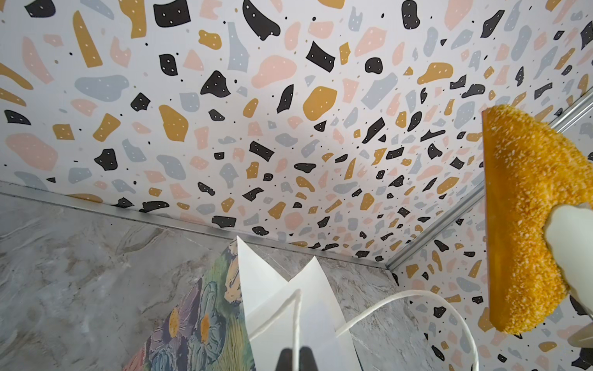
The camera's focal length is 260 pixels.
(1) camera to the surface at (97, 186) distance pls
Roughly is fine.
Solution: 0.44 m, roughly.
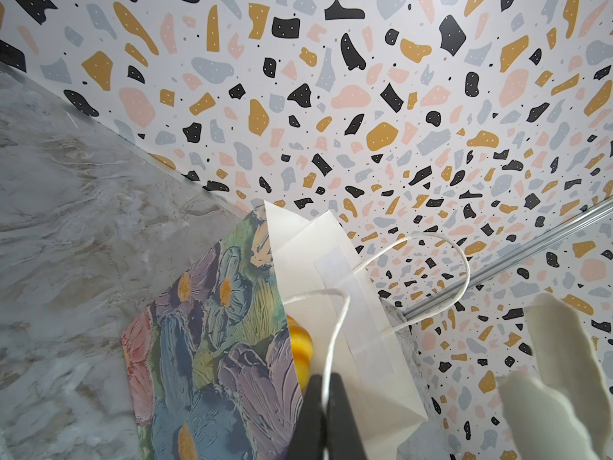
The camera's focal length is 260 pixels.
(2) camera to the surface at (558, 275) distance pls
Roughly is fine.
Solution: 0.70 m, roughly.
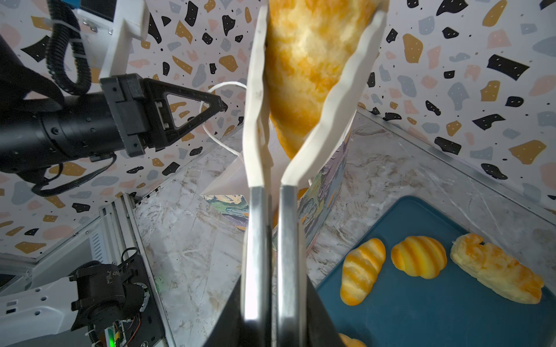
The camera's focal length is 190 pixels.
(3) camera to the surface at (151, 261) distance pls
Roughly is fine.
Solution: 0.49 m, roughly.
